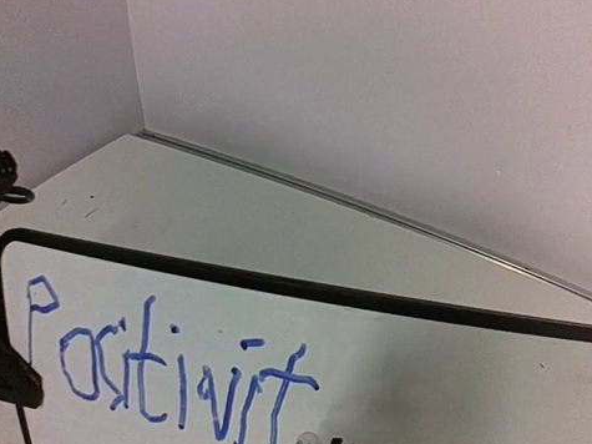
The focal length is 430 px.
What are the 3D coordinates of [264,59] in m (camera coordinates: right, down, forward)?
(-0.042, -0.221, 0.556)

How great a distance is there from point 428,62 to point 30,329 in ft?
1.412

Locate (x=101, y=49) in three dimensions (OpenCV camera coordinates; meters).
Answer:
(-0.335, -0.303, 0.656)

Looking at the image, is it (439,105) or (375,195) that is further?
(375,195)

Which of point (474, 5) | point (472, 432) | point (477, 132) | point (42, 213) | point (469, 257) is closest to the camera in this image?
point (472, 432)

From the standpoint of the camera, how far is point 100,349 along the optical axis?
0.175 meters

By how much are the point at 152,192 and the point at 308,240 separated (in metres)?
0.239

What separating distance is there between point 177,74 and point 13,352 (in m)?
0.587

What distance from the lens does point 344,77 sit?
0.500m

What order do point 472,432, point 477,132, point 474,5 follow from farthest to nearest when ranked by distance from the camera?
1. point 477,132
2. point 474,5
3. point 472,432

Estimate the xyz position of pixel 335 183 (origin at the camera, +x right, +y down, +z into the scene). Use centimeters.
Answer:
(5.5, -5.3, 59.8)

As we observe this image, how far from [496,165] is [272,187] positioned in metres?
0.291

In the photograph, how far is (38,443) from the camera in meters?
0.197

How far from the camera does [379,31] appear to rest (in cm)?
44.1

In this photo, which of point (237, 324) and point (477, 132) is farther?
point (477, 132)

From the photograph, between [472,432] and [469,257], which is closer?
[472,432]

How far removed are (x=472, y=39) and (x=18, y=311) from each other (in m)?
0.438

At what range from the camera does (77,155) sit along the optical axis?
693 mm

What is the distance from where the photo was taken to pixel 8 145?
561mm

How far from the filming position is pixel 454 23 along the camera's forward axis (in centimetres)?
38.5

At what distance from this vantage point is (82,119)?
67.4cm

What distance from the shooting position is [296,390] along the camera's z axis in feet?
0.522

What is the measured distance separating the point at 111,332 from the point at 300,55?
17.43 inches
